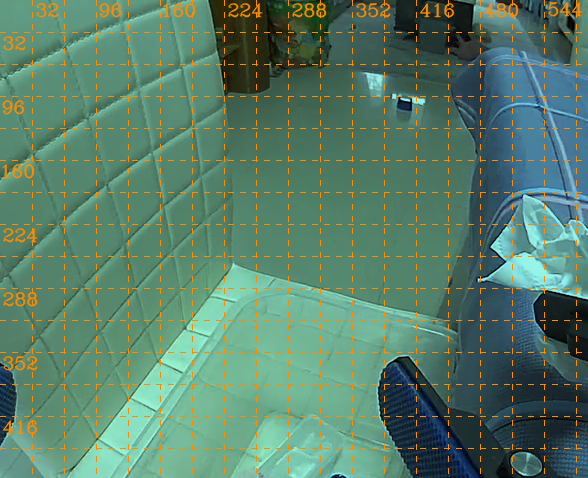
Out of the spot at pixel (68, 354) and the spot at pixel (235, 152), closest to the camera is the spot at pixel (68, 354).
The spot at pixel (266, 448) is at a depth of 1.5 feet.
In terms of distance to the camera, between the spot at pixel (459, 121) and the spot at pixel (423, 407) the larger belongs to the spot at pixel (459, 121).
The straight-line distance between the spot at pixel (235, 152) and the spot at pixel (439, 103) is 3.7 feet.
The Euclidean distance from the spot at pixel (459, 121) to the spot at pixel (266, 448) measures 6.7 feet.
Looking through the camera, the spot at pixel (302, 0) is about 7.7 feet away.
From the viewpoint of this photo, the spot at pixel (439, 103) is 7.5 feet away.
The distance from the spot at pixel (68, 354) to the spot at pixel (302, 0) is 8.0 feet.
